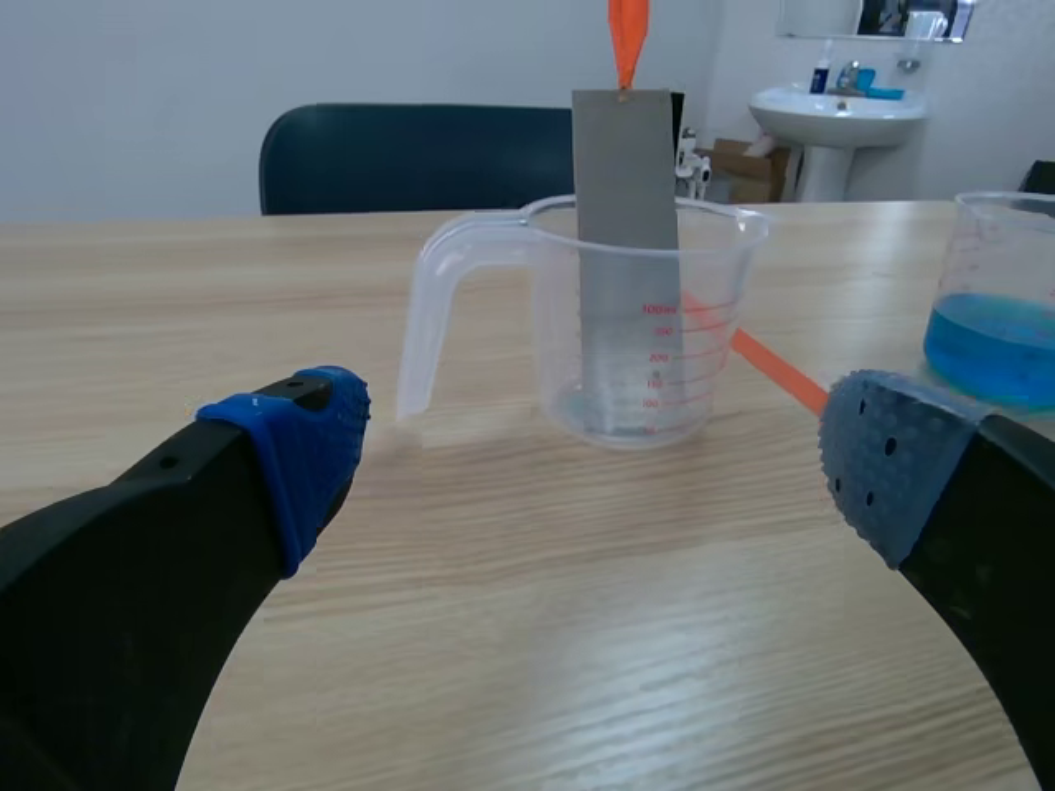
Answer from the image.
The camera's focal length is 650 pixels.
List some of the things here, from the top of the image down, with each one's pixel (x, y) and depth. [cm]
- silver faucet: [848, 78], 193.5 cm
- white pedestal sink: [829, 129], 184.2 cm
- gray metal strip: [623, 154], 27.9 cm
- dark chair: [322, 159], 69.3 cm
- cardboard box: [754, 178], 201.8 cm
- cup with blue liquid: [991, 330], 30.0 cm
- clear plastic measuring cup: [632, 345], 22.5 cm
- orange ribbon: [770, 365], 34.6 cm

